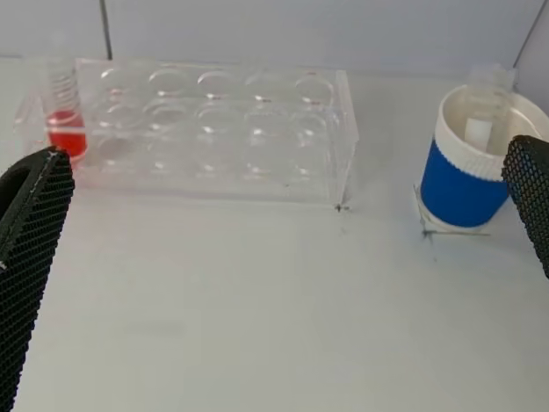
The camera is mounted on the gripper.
Query: what depth is the surface at (344, 186) at
Give it in metres. A rough figure will do. Answer in a sentence.
Result: It's roughly 0.43 m from the lens.
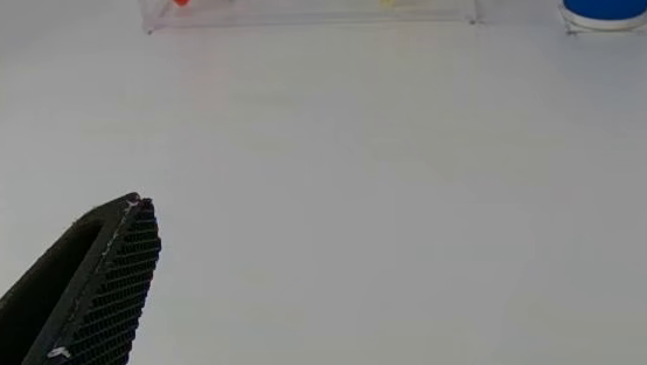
Query: what depth is the surface at (108, 283) at
Give it in metres. A rough figure will do. Answer in a sentence.
Result: It's roughly 0.11 m from the lens.
